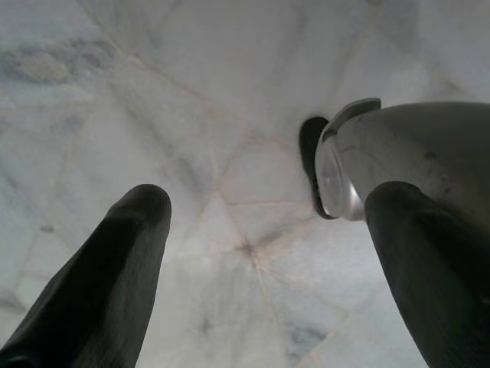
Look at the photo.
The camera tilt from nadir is 12°.
